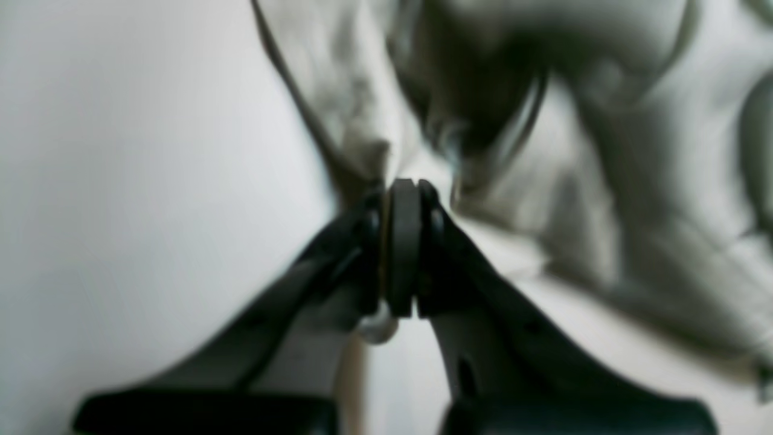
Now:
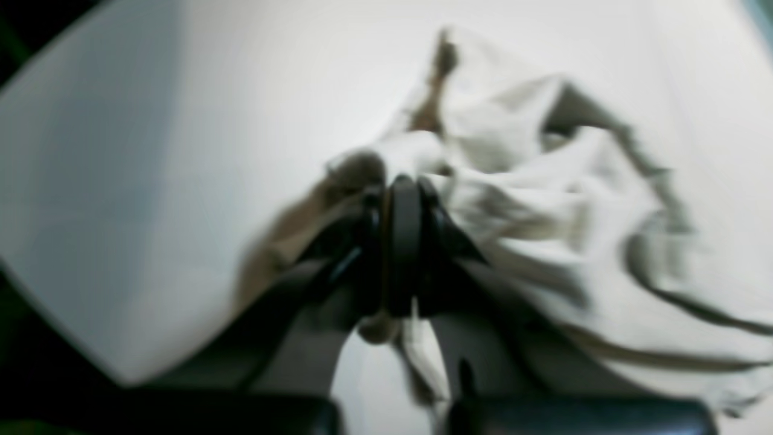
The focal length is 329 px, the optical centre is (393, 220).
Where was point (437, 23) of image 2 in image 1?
out of view
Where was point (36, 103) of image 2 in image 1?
out of view
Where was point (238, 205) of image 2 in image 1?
out of view
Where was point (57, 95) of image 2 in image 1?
out of view
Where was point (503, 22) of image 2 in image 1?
out of view
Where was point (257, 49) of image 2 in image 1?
out of view
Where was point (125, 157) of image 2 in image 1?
out of view
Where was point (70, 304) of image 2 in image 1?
out of view
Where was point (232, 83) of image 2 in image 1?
out of view
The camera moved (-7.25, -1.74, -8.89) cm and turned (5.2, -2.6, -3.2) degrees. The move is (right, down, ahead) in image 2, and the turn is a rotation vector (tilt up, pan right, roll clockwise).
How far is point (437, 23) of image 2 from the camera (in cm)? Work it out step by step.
In image 1: out of view, so can't triangulate
Depth ≈ 25.8 cm
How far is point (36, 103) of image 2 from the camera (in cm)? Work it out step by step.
In image 1: out of view, so can't triangulate
Depth ≈ 18.1 cm
